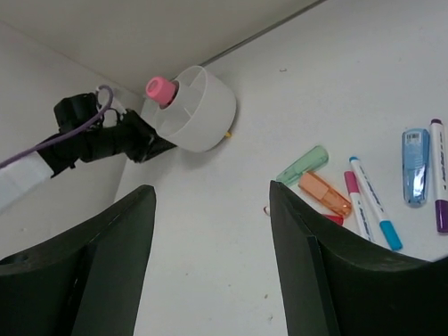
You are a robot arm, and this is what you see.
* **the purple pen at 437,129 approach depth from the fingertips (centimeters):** 17
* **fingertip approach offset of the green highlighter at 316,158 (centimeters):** 21
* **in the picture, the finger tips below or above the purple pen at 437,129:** below
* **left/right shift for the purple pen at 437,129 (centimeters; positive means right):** 24
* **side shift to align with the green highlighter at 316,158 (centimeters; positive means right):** 13
